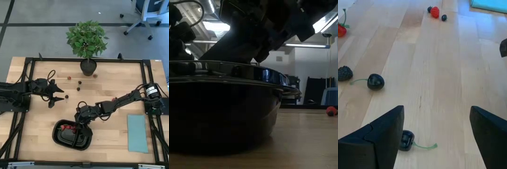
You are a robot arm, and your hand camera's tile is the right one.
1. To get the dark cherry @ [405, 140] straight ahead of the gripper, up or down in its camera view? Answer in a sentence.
Per the wrist feed, pointing the jaws at the dark cherry @ [405, 140] needs a move down.
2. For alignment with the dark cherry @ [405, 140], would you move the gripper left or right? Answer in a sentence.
To line up with the dark cherry @ [405, 140], the gripper must shift left.
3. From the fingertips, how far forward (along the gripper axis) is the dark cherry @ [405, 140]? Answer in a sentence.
Along the tool axis, the dark cherry @ [405, 140] sits beyond the tool tip by 5.0 centimetres.
